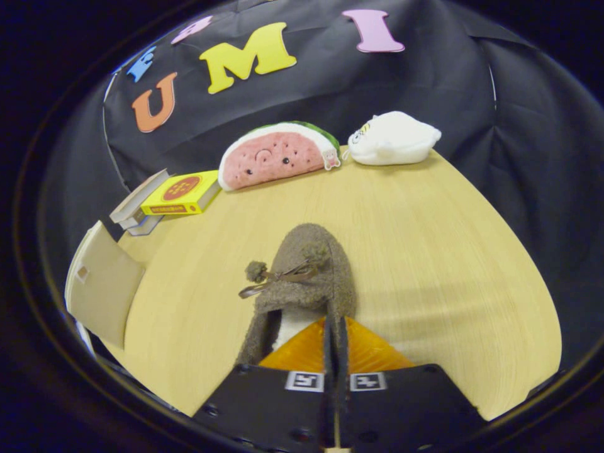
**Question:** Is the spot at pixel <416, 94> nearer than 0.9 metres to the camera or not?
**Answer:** Yes.

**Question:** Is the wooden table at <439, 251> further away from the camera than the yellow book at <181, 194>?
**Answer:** No.

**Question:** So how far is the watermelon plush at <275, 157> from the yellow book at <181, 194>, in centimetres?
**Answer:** About 31.0 centimetres.

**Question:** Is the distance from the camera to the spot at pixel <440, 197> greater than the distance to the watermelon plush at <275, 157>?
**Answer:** No.

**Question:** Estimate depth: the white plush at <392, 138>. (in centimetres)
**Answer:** About 33.3 centimetres.

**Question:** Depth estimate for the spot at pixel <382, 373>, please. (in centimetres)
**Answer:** About 5.9 centimetres.

